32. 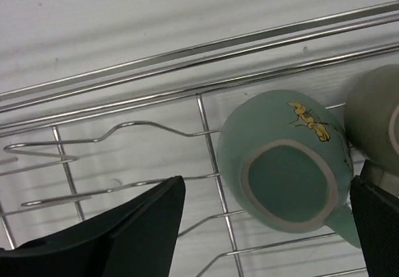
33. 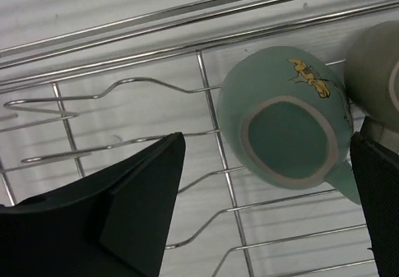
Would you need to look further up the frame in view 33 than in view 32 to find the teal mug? yes
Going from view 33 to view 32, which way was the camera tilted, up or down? up
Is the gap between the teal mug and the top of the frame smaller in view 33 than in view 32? yes
